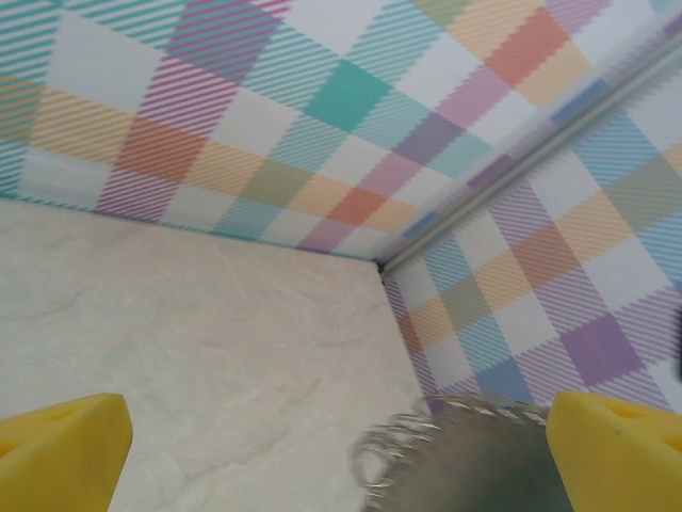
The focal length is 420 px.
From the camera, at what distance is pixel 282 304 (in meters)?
0.687

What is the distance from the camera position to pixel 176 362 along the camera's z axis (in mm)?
521

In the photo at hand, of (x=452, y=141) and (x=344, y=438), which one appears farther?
(x=452, y=141)

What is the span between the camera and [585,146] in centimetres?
69.4

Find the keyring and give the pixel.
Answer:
(448, 411)

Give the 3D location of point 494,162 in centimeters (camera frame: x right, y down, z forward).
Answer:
(29.1, -17.2, 75.9)

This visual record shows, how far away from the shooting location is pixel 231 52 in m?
0.443

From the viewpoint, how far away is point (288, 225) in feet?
2.441

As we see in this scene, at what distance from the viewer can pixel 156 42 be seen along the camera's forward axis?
411mm

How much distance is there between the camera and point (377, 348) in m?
0.777

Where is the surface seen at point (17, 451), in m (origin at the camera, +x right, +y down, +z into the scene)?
(-0.052, 0.032, 0.068)

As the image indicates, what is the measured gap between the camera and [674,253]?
0.591 meters

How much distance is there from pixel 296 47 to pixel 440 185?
406 mm

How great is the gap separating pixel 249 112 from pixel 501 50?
0.335 m

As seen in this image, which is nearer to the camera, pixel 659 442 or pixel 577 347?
pixel 659 442

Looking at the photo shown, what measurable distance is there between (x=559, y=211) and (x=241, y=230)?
1.798 feet

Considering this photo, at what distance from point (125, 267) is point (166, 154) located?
0.158 metres

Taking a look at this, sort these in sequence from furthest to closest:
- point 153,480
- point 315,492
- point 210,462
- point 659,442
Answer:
1. point 315,492
2. point 210,462
3. point 153,480
4. point 659,442
